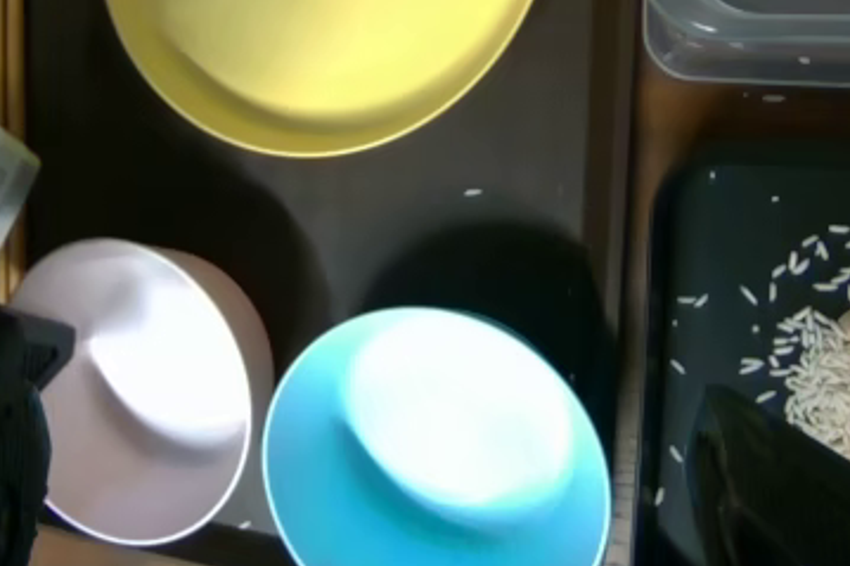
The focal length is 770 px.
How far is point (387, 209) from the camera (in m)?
0.306
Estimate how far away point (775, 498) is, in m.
0.076
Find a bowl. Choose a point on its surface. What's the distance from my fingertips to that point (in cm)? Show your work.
Where the fingertips would meet: pixel (355, 453), depth ≈ 9.5 cm
Bowl: pixel (157, 399), depth ≈ 34.3 cm
Ahead = object depth - fingertip depth = 34.3 - 9.5 = 24.8 cm
Right of the fingertips ≈ -8.9 cm
Down from the fingertips ≈ 6.7 cm
Distance = sqrt(ahead^2 + right^2 + down^2) = sqrt(24.8^2 + (-8.9)^2 + 6.7^2) = 27.2 cm
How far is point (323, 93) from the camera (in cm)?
31.0
